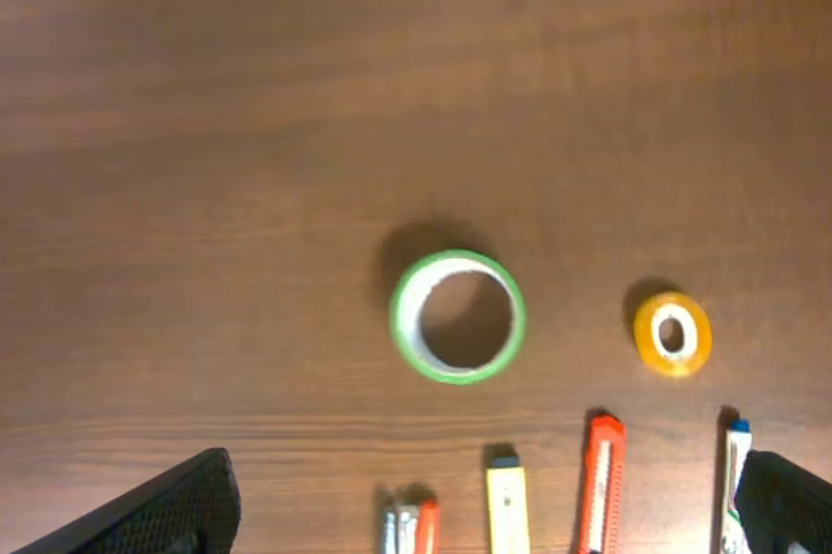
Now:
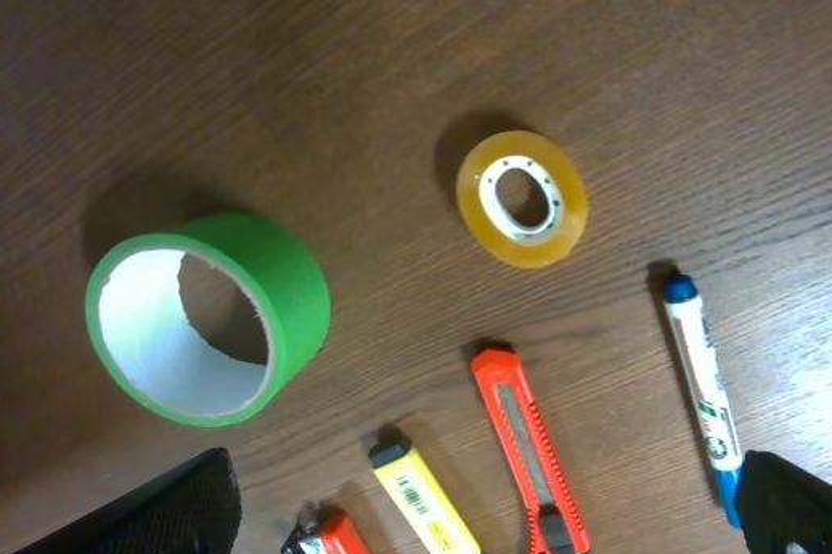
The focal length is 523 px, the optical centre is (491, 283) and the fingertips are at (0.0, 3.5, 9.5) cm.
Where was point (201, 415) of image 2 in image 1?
[432, 368]
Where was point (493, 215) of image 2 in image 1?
[654, 334]
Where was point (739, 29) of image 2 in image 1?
[810, 301]
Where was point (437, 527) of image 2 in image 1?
[511, 537]
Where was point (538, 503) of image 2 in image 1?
[590, 546]
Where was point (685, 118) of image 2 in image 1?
[769, 332]
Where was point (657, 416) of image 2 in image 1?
[693, 513]
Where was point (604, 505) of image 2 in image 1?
out of view
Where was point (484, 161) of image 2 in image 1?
[663, 303]
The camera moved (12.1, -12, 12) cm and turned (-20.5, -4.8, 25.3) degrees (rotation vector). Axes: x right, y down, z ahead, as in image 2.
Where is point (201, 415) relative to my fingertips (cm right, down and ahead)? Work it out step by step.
Same point in image 1: (432, 368)
Lens distortion: small
Without the rotation = (432, 368) rotated by (20.5, 4.8, -25.3) degrees = (476, 192)
Disparity in x = 476 - 201 = 275 px
Pixels from centre = 476 - 491 = -15 px
Depth = (focal length * move right - pixels from centre * move ahead) / disparity = (523 * 12.1 - (-15) * 12) / 275 = (6328.3 - (-180)) / 275 = 6508.3 / 275 = 23.7 cm
Right of the camera ≈ -13.3 cm
Down from the camera ≈ 6.0 cm
Offset = (right, down, depth) - fingertips = (-13.3, 6.0, 23.7) - (0.0, 3.5, 9.5) = (-13.3, 2.5, 14.2) cm
Would closing now pinch that exact spot? no
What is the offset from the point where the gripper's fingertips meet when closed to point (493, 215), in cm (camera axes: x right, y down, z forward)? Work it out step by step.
Same point in image 1: (654, 334)
Lens distortion: small
Without the rotation = (654, 334) rotated by (20.5, 4.8, -25.3) degrees = (677, 55)
Disparity in x = 677 - 493 = 184 px
Pixels from centre = 677 - 491 = 186 px
Depth = (focal length * move right - pixels from centre * move ahead) / disparity = (523 * 12.1 - 186 * 12) / 184 = (6328.3 - 2232) / 184 = 4096.3 / 184 = 22.3 cm
Right of the camera = (x - centre x) * depth / focal length = (493 - 491) * 22.3 / 523 = 0.1 cm
Down from the camera = (y - centre y) * depth / focal length = (215 - 283) * 22.3 / 523 = -2.9 cm
Offset = (right, down, depth) - fingertips = (0.1, -2.9, 22.3) - (0.0, 3.5, 9.5) = (0.1, -6.4, 12.8) cm
Would closing now pinch that exact spot? no
